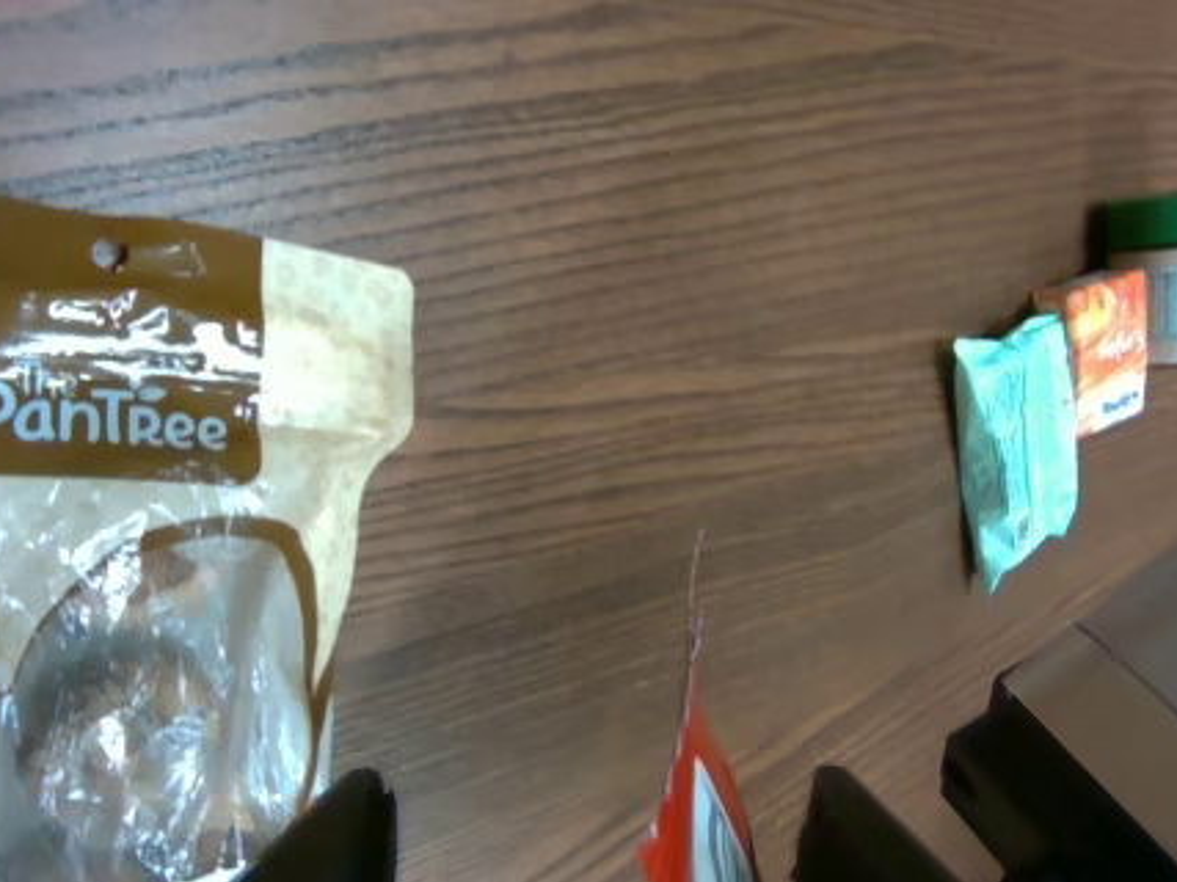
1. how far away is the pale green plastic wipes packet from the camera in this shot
40.9 centimeters.
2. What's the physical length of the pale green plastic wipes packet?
11.0 centimeters.
